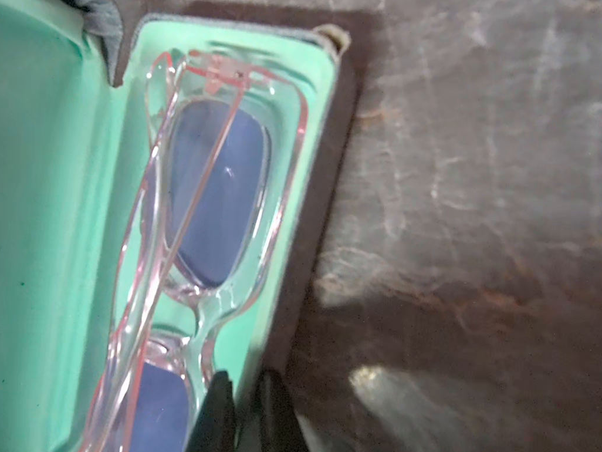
- Quick one: fingertip distance to the case at <14, 196>? No need to be exact.
- 8 centimetres
